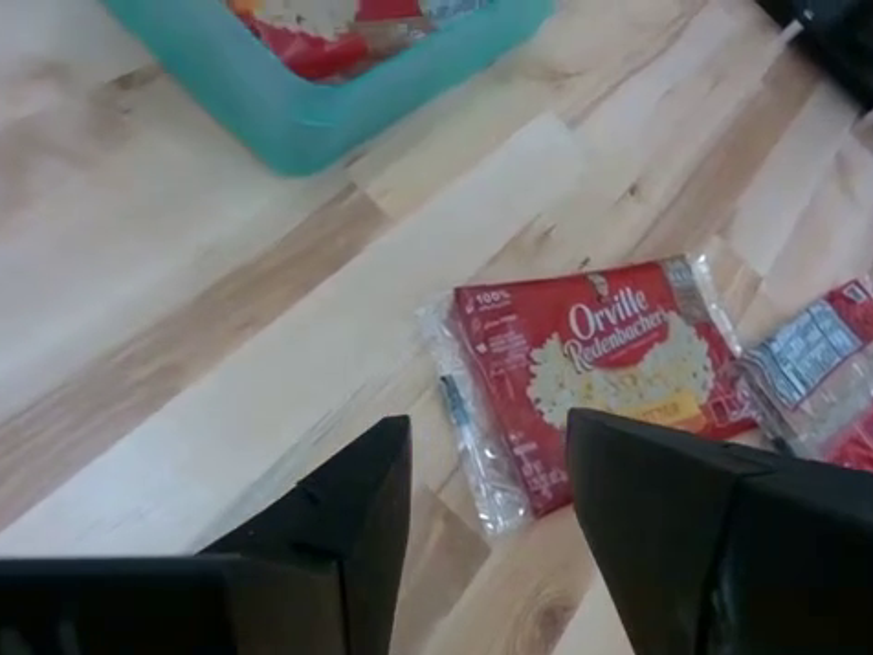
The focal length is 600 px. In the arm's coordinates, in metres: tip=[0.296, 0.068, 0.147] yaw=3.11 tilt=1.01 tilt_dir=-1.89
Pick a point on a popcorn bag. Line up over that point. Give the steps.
Popcorn bag: pixel (607, 340)
Going straight down, the gripper lands at: (318, 574)
Gap right in the picture ≈ 0.127 m
Gap up in the picture ≈ 0.117 m
Picture right, in the arm's axes = (cos(yaw), sin(yaw)) = (cos(3.11), sin(3.11)) = (-1.000, 0.032)
Picture up, in the arm's axes = (-sin(yaw), cos(yaw)) = (-0.032, -1.000)
Move = gap right * picture right + gap up * picture up = 0.127 * (-1.000, 0.032) + 0.117 * (-0.032, -1.000) = (-0.131, -0.113) m
Goal = tip + move = (0.296, 0.068) + (-0.131, -0.113) = (0.165, -0.045) m
Distance to move = sqrt((-0.131)^2 + (-0.113)^2) = 0.173 m
Lined up to begin with (within 0.02 m)? 0.173 >= 0.02, so no
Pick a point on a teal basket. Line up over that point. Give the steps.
Teal basket: pixel (299, 120)
Going straight down, the gripper lands at: (318, 574)
Gap right in the picture ≈ -0.039 m
Gap up in the picture ≈ 0.164 m
Picture right, in the arm's axes = (cos(yaw), sin(yaw)) = (cos(3.11), sin(3.11)) = (-1.000, 0.032)
Picture up, in the arm's axes = (-sin(yaw), cos(yaw)) = (-0.032, -1.000)
Move = gap right * picture right + gap up * picture up = -0.039 * (-1.000, 0.032) + 0.164 * (-0.032, -1.000) = (0.034, -0.165) m
Goal = tip + move = (0.296, 0.068) + (0.034, -0.165) = (0.330, -0.097) m
Distance to move = sqrt(0.034^2 + (-0.165)^2) = 0.168 m
Lined up to begin with (within 0.02 m)? 0.168 >= 0.02, so no
